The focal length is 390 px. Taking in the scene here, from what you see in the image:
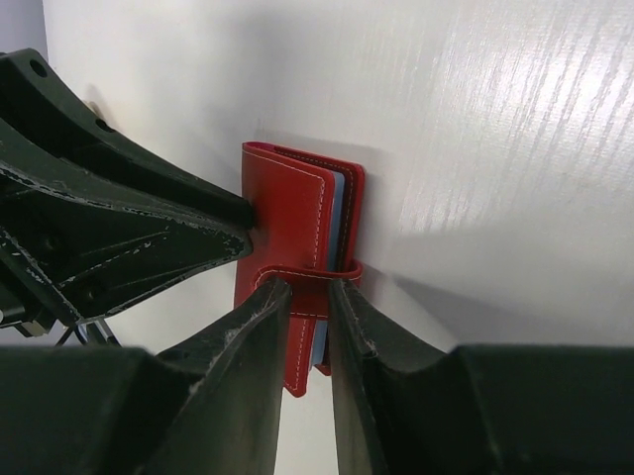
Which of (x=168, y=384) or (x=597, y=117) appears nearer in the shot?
(x=168, y=384)

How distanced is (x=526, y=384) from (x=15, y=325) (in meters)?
0.184

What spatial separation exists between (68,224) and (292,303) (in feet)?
0.303

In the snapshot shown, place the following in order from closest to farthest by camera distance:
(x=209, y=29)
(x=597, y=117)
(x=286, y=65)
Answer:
(x=597, y=117), (x=286, y=65), (x=209, y=29)

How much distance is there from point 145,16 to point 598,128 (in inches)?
11.26

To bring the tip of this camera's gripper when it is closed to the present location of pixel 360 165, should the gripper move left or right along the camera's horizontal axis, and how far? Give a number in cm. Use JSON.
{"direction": "right", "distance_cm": 2.1}

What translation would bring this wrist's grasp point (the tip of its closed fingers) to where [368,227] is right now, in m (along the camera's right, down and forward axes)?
(0.025, -0.023, 0.016)

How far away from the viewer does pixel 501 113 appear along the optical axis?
0.120 m

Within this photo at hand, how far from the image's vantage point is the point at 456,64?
12.7 cm

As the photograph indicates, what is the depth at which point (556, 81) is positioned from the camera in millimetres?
108

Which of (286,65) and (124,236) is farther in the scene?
(286,65)

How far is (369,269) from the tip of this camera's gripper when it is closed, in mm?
33

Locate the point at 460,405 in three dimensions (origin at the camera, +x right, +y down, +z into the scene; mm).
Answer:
(12, 14, 32)

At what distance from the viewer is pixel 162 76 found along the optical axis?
0.880 ft

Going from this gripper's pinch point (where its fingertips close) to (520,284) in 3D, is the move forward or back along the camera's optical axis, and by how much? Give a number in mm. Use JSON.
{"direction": "back", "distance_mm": 24}

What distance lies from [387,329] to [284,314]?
0.044 metres

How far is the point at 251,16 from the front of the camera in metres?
0.194

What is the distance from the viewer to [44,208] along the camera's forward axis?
5.73 inches

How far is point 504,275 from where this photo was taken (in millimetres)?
128

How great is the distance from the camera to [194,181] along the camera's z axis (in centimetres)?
18.5

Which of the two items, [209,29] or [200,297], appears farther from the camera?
[200,297]

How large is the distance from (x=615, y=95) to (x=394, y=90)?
0.223 feet

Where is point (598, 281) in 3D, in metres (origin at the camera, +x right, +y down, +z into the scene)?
(0.080, 0.013, 0.110)

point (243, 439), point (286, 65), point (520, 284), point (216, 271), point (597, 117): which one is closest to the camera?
point (243, 439)

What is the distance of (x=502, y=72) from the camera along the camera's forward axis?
118 millimetres

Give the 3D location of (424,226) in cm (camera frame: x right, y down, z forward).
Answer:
(4.1, -0.4, 14.6)

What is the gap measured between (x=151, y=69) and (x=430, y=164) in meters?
0.232
